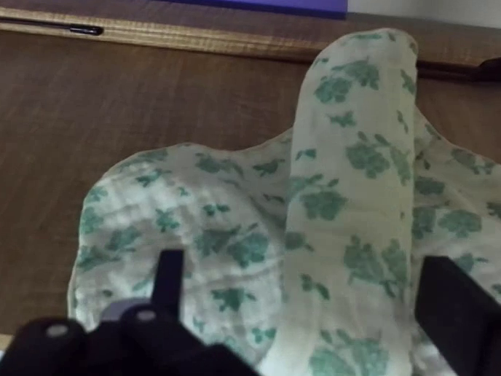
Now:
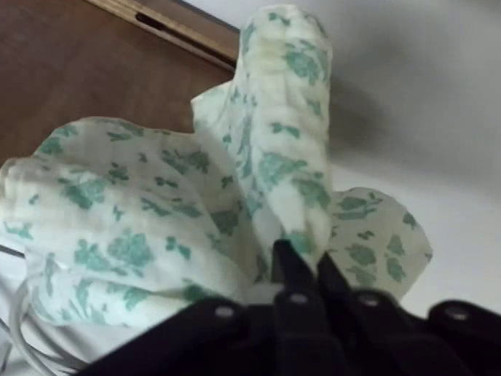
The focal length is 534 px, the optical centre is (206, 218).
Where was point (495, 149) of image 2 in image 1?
out of view
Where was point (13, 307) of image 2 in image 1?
hidden
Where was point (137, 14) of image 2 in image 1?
hidden
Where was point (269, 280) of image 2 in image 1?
moved
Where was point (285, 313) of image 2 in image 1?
on the gripper
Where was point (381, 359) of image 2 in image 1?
on the gripper
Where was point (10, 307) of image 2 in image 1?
hidden
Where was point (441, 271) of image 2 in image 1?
out of view
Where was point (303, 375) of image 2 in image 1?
on the gripper
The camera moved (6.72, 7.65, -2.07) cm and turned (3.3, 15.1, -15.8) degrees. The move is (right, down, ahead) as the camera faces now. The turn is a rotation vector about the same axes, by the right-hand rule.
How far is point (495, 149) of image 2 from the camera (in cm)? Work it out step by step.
Same point in image 1: out of view, so can't triangulate
Depth ≈ 47.8 cm
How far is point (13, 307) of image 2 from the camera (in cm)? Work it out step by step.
Same point in image 1: hidden, so can't triangulate
Depth ≈ 46.9 cm
